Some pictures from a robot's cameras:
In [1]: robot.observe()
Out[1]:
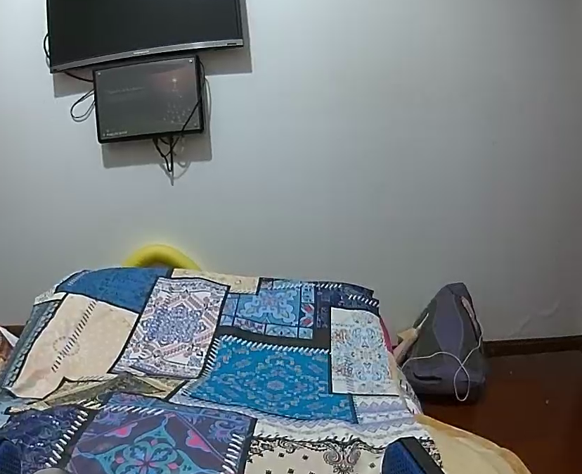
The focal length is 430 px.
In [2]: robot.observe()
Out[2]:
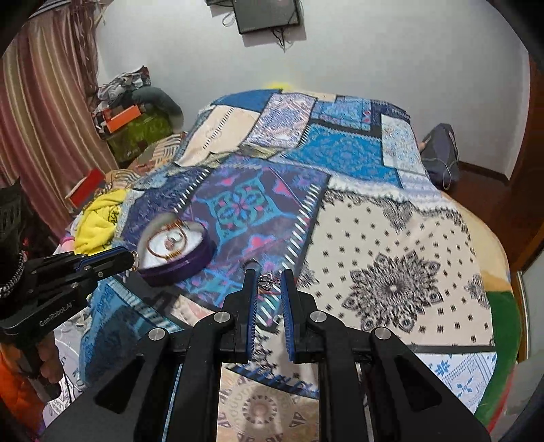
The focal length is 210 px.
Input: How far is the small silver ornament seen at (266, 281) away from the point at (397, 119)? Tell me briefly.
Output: Just about 0.65 meters.
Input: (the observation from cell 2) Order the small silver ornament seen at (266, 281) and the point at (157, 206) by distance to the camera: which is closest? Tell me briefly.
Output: the small silver ornament seen at (266, 281)
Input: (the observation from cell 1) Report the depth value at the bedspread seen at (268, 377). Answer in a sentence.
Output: Its depth is about 0.72 meters.
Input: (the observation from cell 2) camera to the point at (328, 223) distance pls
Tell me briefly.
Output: Looks like 0.25 meters.
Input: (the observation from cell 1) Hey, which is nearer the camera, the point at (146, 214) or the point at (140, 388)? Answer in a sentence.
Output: The point at (140, 388) is closest.
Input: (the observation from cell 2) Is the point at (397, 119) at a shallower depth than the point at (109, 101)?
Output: Yes
